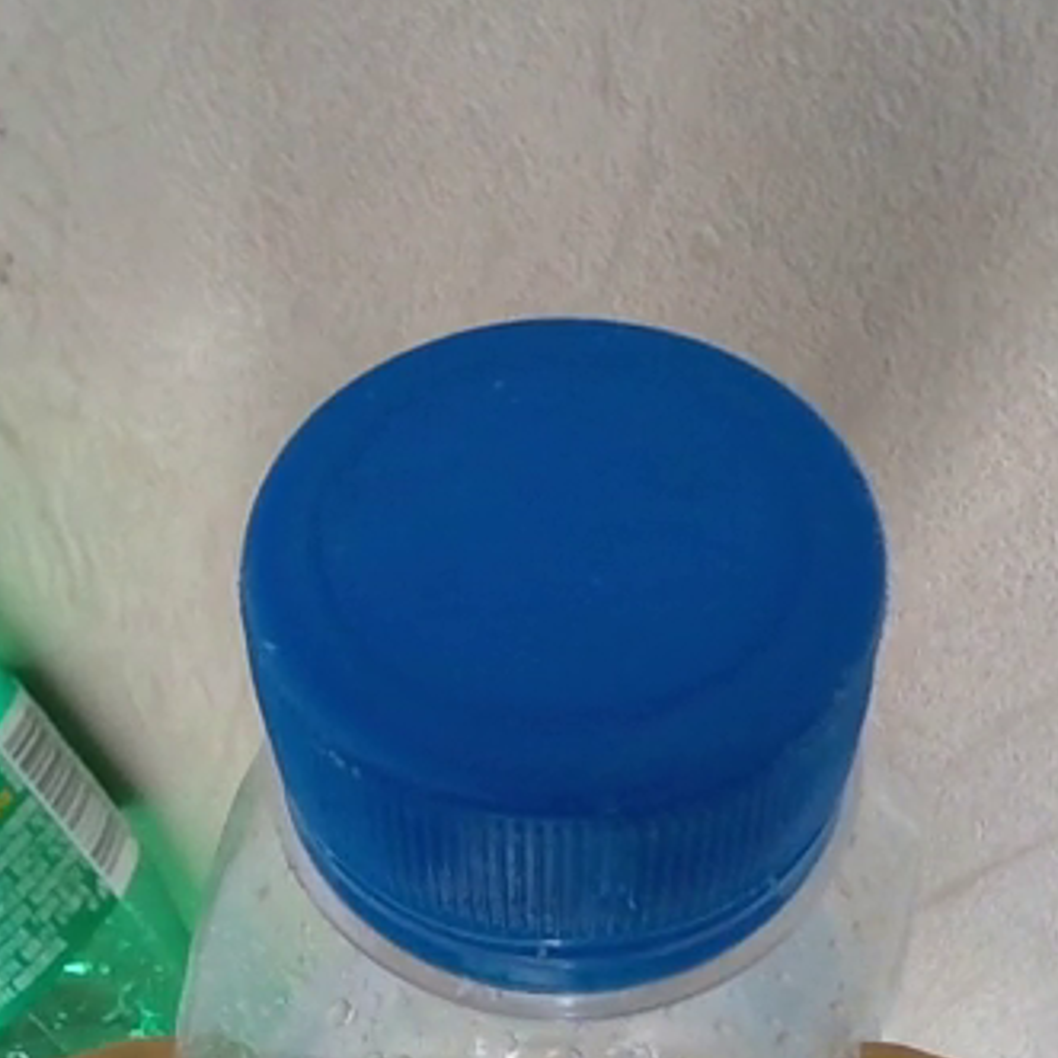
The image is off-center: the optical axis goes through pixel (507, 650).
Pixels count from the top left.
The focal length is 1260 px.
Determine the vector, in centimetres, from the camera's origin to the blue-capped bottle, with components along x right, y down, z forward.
(0.2, 1.5, 6.5)
